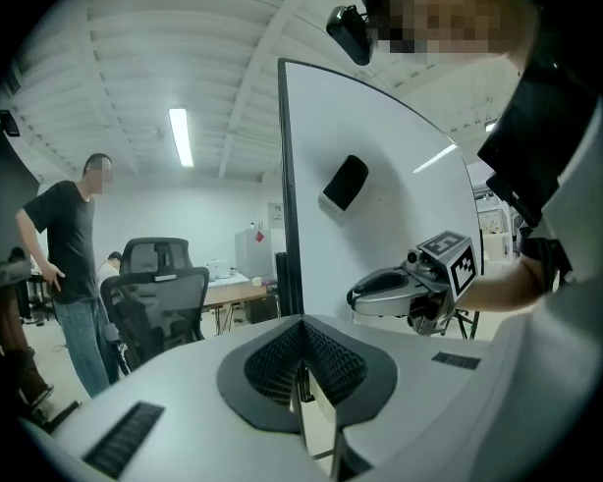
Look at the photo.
What's the range from the camera to the long lamp at (180, 136)?
=> 124.6 cm
